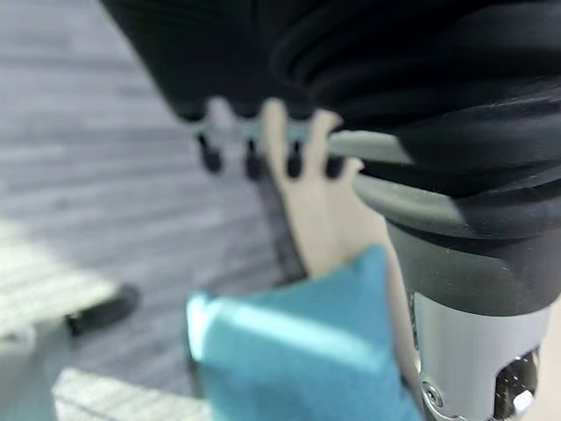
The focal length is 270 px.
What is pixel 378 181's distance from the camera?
79 mm

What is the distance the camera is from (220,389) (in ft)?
1.526

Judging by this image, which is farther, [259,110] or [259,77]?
[259,110]

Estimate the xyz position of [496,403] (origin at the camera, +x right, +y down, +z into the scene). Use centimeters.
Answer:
(6.8, 5.8, 8.9)

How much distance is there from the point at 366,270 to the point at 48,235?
1.946 ft

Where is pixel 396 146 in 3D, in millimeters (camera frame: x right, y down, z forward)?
(25, -18, 63)

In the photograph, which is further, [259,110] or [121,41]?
[121,41]

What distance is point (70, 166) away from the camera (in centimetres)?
58.1

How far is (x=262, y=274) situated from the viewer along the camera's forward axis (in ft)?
2.202

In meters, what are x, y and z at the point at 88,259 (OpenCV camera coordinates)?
(-0.384, 0.064, 0.536)

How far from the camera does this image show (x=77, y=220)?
552 millimetres

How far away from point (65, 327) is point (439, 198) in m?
0.625

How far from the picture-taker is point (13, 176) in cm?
53.4

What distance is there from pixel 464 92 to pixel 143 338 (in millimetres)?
608

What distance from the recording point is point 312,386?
391 mm

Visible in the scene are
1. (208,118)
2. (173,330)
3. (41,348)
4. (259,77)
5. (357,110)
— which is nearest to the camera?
(357,110)

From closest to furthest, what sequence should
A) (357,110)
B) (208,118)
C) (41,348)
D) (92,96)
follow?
(357,110) → (208,118) → (41,348) → (92,96)

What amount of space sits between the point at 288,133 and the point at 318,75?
0.088 m

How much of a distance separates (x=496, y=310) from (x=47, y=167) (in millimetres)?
748

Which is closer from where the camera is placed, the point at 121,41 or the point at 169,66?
the point at 169,66

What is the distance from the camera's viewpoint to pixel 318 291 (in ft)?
1.518

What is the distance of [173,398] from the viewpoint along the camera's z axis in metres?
0.502
